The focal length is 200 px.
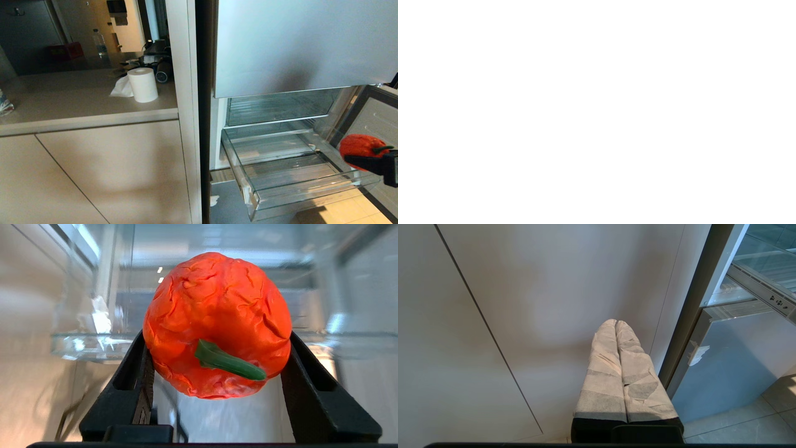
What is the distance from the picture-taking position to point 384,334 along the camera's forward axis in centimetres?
29.7

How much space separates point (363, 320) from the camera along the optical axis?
328 millimetres

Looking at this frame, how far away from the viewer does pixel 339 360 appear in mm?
394

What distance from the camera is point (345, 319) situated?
36.2 centimetres

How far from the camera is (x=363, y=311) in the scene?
0.328 metres
